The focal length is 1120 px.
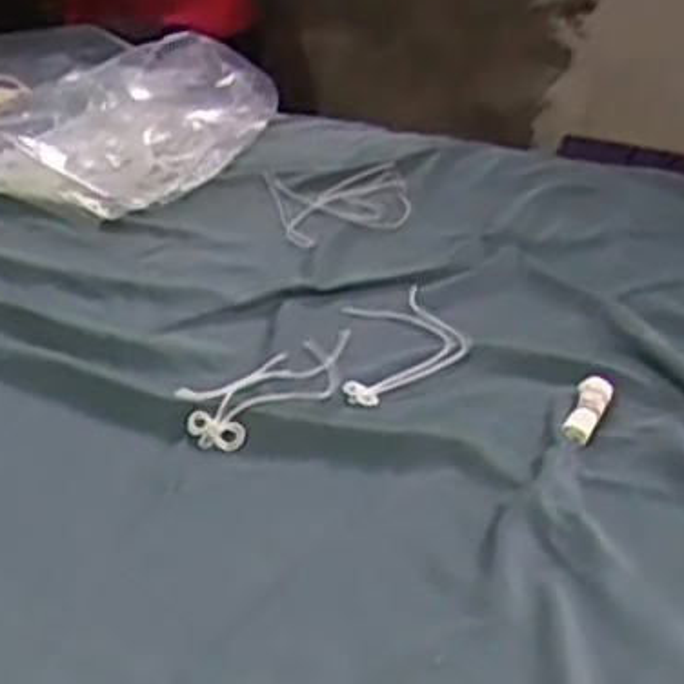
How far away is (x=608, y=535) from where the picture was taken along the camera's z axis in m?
0.584

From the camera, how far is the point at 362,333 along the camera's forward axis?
2.649 ft

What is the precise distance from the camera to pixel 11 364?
29.27 inches

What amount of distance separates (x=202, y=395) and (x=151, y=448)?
6.2cm

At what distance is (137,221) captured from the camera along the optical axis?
944 mm

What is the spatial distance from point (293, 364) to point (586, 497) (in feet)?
0.775

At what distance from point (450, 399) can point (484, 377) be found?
1.56 inches

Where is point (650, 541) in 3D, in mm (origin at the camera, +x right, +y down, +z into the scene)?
(159, 103, 578)

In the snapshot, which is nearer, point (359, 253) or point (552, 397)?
point (552, 397)

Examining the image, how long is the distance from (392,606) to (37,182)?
624 millimetres

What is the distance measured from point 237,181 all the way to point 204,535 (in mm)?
488

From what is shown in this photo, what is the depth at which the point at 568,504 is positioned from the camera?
599mm

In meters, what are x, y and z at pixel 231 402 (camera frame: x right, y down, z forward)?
(-0.068, 0.038, 0.696)

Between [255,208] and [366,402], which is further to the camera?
[255,208]

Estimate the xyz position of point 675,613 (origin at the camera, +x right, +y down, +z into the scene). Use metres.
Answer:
(0.158, 0.129, 0.531)

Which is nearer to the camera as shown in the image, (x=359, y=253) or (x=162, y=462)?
(x=162, y=462)

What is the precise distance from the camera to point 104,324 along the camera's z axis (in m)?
0.806

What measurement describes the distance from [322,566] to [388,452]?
0.374 feet

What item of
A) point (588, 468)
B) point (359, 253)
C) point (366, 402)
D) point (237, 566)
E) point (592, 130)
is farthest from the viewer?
point (592, 130)

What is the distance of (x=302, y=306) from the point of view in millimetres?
834

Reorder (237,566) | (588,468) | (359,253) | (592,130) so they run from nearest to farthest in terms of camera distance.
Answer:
(237,566) → (588,468) → (359,253) → (592,130)

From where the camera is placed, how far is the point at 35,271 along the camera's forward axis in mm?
871

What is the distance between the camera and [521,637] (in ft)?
1.683
